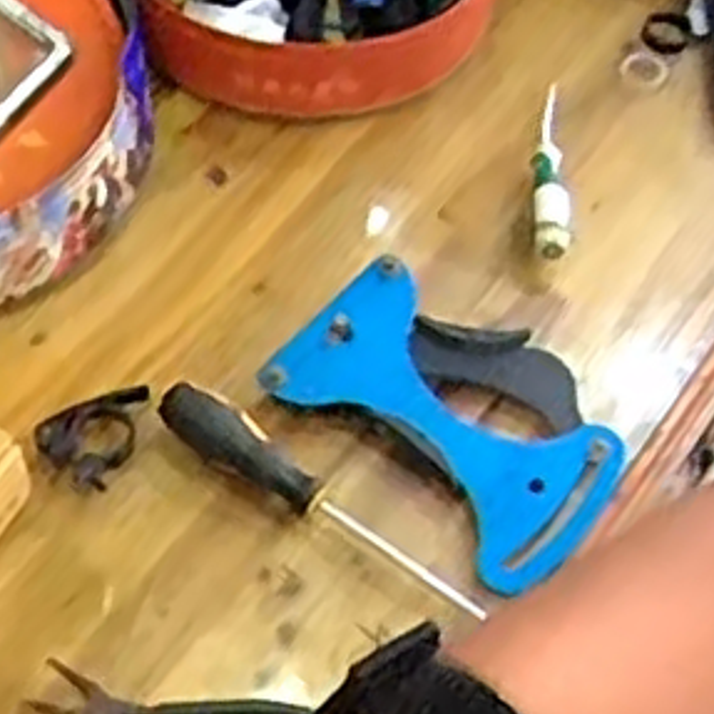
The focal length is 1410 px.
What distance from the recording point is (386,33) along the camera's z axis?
97.2 cm

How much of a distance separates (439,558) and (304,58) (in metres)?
0.333

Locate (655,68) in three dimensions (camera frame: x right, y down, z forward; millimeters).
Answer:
(209, -203, 1007)

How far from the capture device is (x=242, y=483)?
784mm

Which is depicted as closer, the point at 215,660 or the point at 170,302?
the point at 215,660

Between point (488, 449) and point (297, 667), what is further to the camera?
point (488, 449)

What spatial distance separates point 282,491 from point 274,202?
22.8 cm

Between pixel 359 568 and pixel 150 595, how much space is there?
0.115 meters

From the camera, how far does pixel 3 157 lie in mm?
835

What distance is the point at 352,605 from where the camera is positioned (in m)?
0.761

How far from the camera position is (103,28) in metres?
0.878

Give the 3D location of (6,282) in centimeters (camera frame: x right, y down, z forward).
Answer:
(-20.5, -4.4, 81.4)

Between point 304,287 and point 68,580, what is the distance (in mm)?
236

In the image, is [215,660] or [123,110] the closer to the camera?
[215,660]

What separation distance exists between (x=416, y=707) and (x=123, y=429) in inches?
21.36

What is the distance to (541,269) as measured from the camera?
890 mm

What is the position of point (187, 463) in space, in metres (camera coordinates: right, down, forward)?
(-0.096, 0.060, 0.793)

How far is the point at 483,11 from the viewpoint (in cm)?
99.7

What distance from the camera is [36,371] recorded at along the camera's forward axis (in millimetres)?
846

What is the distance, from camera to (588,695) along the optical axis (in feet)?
0.930

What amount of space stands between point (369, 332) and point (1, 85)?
273mm
